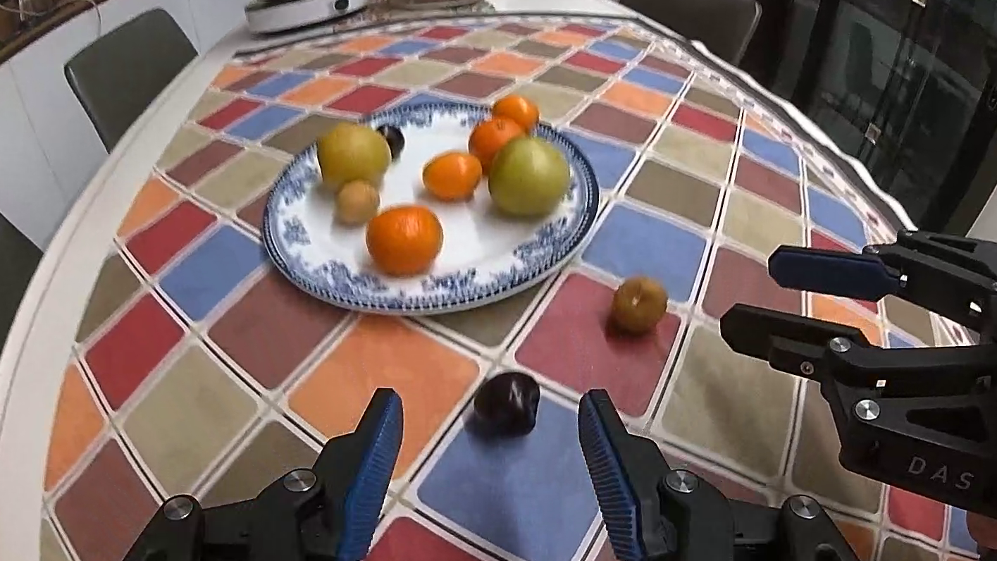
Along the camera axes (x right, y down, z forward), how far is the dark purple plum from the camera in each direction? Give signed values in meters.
(0.006, 0.044, 0.163)
